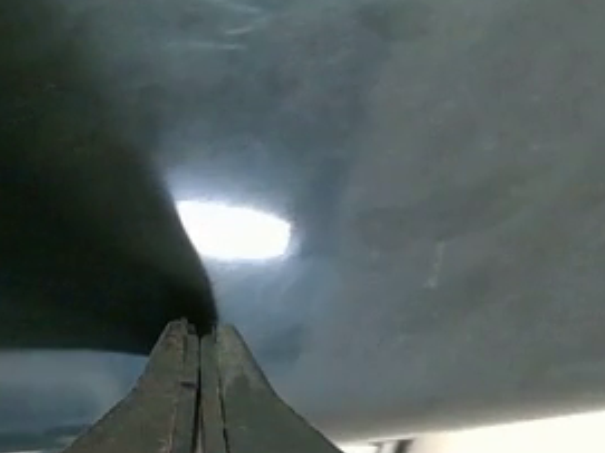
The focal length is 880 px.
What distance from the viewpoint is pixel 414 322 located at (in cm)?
17.1

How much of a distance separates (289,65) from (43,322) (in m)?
0.057

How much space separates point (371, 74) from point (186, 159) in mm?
32

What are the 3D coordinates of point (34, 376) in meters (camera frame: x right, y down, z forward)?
(-0.045, 0.025, 0.144)

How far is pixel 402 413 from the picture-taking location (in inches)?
7.23

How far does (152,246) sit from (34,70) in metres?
0.036

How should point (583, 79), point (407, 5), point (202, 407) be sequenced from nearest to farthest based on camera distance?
point (202, 407)
point (407, 5)
point (583, 79)

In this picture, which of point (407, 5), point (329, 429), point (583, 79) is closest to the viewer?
point (407, 5)

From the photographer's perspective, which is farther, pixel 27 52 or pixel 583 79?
pixel 583 79

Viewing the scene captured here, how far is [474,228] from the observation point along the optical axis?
16.5 centimetres

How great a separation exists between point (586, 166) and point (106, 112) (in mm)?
90

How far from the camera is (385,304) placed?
0.546 feet

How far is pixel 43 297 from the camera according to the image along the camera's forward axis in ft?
0.449

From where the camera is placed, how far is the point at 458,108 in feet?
0.488

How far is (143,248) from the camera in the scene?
13.9cm

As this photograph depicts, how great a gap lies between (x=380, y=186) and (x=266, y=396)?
54 mm

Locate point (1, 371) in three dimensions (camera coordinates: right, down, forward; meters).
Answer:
(-0.050, 0.024, 0.141)

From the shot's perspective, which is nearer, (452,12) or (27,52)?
(27,52)

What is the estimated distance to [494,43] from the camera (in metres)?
0.144

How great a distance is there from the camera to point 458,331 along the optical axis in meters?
0.178

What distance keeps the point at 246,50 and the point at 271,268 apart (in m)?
0.041

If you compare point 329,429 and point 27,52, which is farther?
point 329,429

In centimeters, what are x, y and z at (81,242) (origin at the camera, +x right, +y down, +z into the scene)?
(-3.5, 0.2, 13.4)
